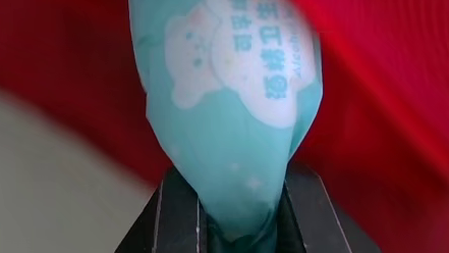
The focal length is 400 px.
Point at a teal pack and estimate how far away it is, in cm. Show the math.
Location: (228, 54)
Endpoints: (159, 140), (317, 109)
Span in the image = √((317 - 159)² + (140 - 109)²) = 161 px
True span ≈ 3.0 cm
Distance from the camera = focal length × true span / span in the image = 400 × 3.0 / 161 = 7.5 cm
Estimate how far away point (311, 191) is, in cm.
6.9
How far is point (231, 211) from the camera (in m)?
0.070
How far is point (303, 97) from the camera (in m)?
0.073
